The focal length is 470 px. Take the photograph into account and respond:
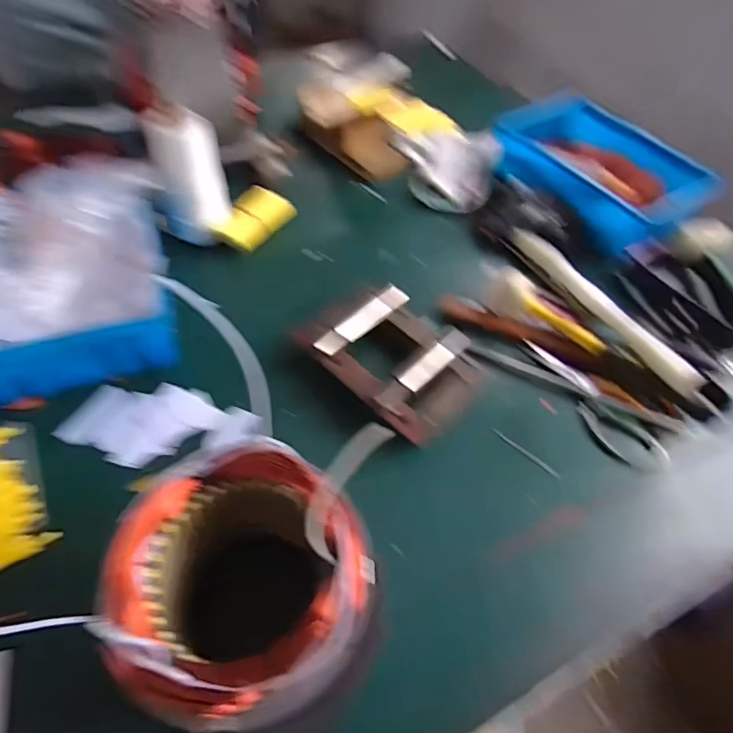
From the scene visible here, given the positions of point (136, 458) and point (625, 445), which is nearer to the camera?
point (136, 458)

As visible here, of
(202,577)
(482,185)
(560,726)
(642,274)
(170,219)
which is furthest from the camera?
(560,726)

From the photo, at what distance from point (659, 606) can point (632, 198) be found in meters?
0.531

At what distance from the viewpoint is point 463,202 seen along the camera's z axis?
0.754 meters

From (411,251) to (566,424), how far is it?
1.235 ft

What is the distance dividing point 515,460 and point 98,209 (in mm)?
537

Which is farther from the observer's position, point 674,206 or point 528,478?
point 674,206

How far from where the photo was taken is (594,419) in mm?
550

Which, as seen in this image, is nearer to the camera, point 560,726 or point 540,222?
point 540,222

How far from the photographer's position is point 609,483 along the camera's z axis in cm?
51.0

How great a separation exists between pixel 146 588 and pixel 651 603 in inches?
17.47

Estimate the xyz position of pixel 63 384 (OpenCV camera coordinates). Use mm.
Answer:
(-325, 19, 497)

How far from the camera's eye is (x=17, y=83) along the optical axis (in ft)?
3.245

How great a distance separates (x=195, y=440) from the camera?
49.6cm

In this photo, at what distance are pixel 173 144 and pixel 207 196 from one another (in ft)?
0.248

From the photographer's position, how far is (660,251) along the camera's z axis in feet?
2.439

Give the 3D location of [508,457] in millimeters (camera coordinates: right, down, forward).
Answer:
(153, 98, 520)

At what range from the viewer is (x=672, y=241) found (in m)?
0.730

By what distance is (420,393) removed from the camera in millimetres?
504

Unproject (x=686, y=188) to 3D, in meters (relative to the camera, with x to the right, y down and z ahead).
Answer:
(0.482, -0.269, 0.723)

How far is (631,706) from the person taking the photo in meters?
1.015

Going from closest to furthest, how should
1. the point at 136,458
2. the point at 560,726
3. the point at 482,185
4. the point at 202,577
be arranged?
the point at 202,577
the point at 136,458
the point at 482,185
the point at 560,726

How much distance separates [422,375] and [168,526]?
0.293 m
